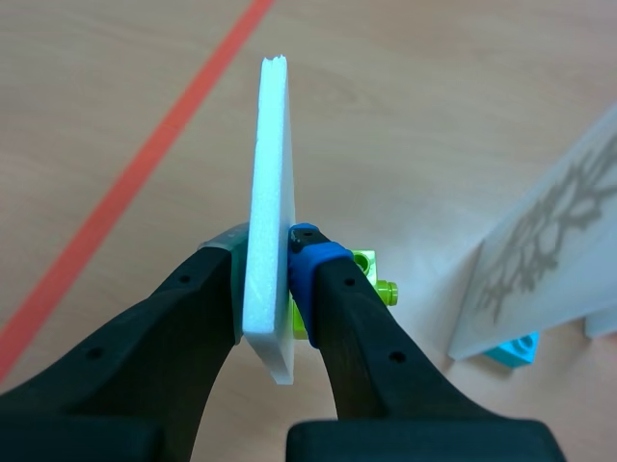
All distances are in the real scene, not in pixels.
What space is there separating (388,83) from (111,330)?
12.35 inches

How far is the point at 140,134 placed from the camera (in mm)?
292

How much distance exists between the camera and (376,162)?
0.29m

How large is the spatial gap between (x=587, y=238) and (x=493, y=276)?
0.265 feet

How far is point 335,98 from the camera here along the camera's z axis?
12.45 inches

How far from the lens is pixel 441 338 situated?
22.4cm

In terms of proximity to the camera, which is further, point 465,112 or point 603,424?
point 465,112

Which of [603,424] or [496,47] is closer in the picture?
[603,424]

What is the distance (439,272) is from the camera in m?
0.24

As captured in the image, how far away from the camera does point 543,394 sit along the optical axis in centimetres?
21.0

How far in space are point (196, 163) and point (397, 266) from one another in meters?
0.16

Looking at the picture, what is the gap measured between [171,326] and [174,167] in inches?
8.84

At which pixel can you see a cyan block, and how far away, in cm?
(516, 351), 20.0 cm

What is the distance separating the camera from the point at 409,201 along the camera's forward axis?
0.27m

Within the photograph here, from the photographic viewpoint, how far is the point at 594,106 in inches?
12.71

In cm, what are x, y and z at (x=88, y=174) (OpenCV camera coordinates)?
(-16.5, -4.0, 27.3)

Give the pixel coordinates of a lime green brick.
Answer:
(371, 274)

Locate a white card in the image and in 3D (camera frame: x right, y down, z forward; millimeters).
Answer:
(270, 192), at (-11, -9, 96)

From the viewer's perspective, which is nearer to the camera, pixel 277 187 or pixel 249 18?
pixel 277 187

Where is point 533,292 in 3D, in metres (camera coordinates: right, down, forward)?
(0.086, 0.025, 0.146)
